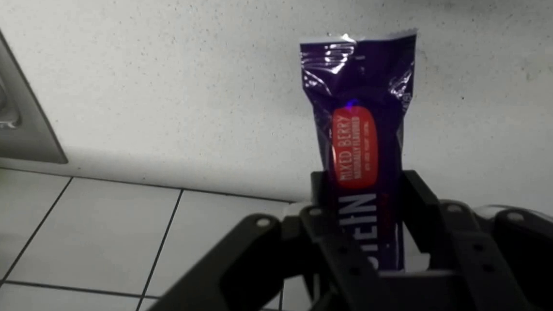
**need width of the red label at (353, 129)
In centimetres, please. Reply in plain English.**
Measured across, the red label at (353, 129) comes to 1.9 cm.

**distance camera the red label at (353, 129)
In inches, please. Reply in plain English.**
Relative to the camera, the red label at (353, 129) sits at a depth of 5.8 in.

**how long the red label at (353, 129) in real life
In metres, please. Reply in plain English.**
At its longest, the red label at (353, 129) measures roughly 0.035 m.

